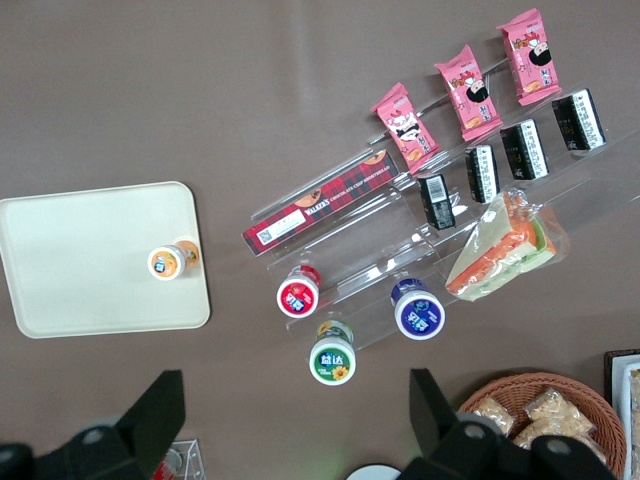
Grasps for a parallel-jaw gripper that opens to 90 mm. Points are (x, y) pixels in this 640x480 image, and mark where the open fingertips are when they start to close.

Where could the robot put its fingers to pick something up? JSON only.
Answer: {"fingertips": [[275, 281], [325, 302]]}

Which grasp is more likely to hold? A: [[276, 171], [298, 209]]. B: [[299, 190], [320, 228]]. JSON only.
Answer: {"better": "B", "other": "finger_hits_object"}

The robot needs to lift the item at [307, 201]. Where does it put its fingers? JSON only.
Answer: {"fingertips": [[309, 184], [331, 221]]}

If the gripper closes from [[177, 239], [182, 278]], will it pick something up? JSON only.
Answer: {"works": true}

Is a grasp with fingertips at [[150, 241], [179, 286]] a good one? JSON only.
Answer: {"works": true}

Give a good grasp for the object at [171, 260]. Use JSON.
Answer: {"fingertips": [[163, 239], [184, 279]]}

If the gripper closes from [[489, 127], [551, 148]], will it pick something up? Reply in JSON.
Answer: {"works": true}

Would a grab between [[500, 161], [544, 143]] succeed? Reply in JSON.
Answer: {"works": true}

